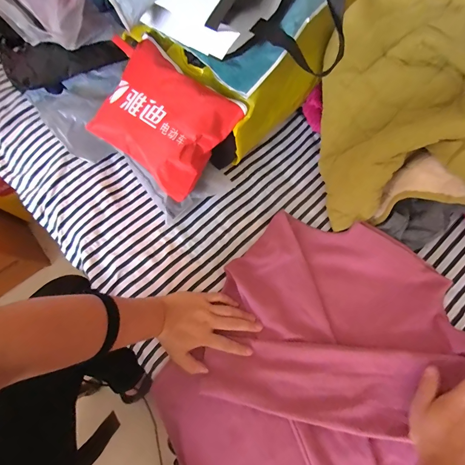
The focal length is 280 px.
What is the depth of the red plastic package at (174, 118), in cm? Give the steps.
Edge pixels: (112, 39), (234, 126)
True size ≈ 26.5 cm
Size in pixels = √((234 - 112)² + (126 - 39)²) = 150 px
Distance from the camera = focal length × true size / size in pixels = 280 × 26.5 / 150 = 49.5 cm
